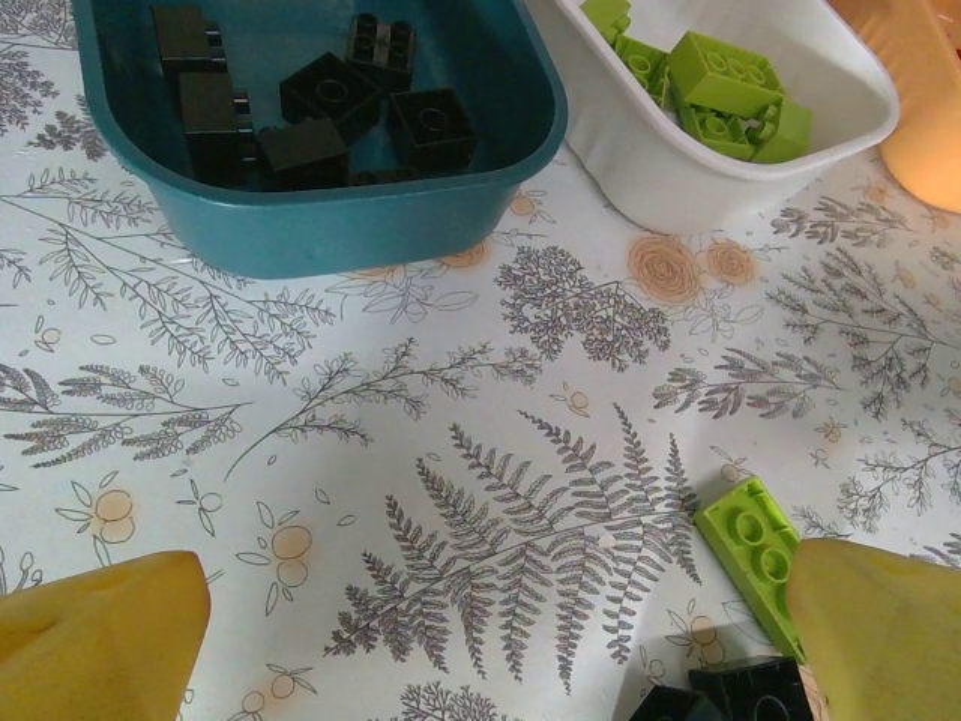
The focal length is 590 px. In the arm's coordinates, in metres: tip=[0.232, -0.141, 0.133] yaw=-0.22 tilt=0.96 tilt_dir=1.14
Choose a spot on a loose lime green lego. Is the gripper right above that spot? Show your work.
Loose lime green lego: pixel (751, 541)
Where the gripper would land: (399, 623)
Offset right in the picture: about 0.138 m
Offset up in the picture: about 0.029 m
Picture right, in the arm's axes = (cos(yaw), sin(yaw)) = (cos(-0.22), sin(-0.22)) = (0.976, -0.218)
Picture up, in the arm's axes = (-sin(yaw), cos(yaw)) = (0.218, 0.976)
Move = offset right * picture right + offset up * picture up = 0.138 * (0.976, -0.218) + 0.029 * (0.218, 0.976) = (0.141, -0.002) m
Target = tip + move = (0.232, -0.141) + (0.141, -0.002) = (0.373, -0.143) m
Length of the move = sqrt(0.141^2 + (-0.002)^2) = 0.141 m
Lined up (within 0.02 m)? 0.141 >= 0.02, so no
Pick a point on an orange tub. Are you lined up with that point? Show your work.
Orange tub: pixel (924, 105)
Where the gripper would land: (399, 623)
Offset right in the picture: about 0.289 m
Offset up in the picture: about 0.277 m
Picture right, in the arm's axes = (cos(yaw), sin(yaw)) = (cos(-0.22), sin(-0.22)) = (0.976, -0.218)
Picture up, in the arm's axes = (-sin(yaw), cos(yaw)) = (0.218, 0.976)
Move = offset right * picture right + offset up * picture up = 0.289 * (0.976, -0.218) + 0.277 * (0.218, 0.976) = (0.342, 0.207) m
Target = tip + move = (0.232, -0.141) + (0.342, 0.207) = (0.574, 0.066) m
Length of the move = sqrt(0.342^2 + 0.207^2) = 0.400 m
Lined up (within 0.02 m)? 0.400 >= 0.02, so no
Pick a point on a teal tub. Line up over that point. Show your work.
Teal tub: pixel (346, 241)
Where the gripper would land: (399, 623)
Offset right in the picture: about -0.031 m
Offset up in the picture: about 0.123 m
Picture right, in the arm's axes = (cos(yaw), sin(yaw)) = (cos(-0.22), sin(-0.22)) = (0.976, -0.218)
Picture up, in the arm's axes = (-sin(yaw), cos(yaw)) = (0.218, 0.976)
Move = offset right * picture right + offset up * picture up = -0.031 * (0.976, -0.218) + 0.123 * (0.218, 0.976) = (-0.003, 0.127) m
Target = tip + move = (0.232, -0.141) + (-0.003, 0.127) = (0.229, -0.014) m
Length of the move = sqrt((-0.003)^2 + 0.127^2) = 0.127 m
Lined up to begin with (within 0.02 m)? 0.127 >= 0.02, so no
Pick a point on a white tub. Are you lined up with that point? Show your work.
White tub: pixel (706, 188)
Where the gripper would land: (399, 623)
Offset right in the picture: about 0.119 m
Offset up in the picture: about 0.171 m
Picture right, in the arm's axes = (cos(yaw), sin(yaw)) = (cos(-0.22), sin(-0.22)) = (0.976, -0.218)
Picture up, in the arm's axes = (-sin(yaw), cos(yaw)) = (0.218, 0.976)
Move = offset right * picture right + offset up * picture up = 0.119 * (0.976, -0.218) + 0.171 * (0.218, 0.976) = (0.153, 0.141) m
Target = tip + move = (0.232, -0.141) + (0.153, 0.141) = (0.385, 0.000) m
Length of the move = sqrt(0.153^2 + 0.141^2) = 0.208 m
Lined up (within 0.02 m)? 0.208 >= 0.02, so no
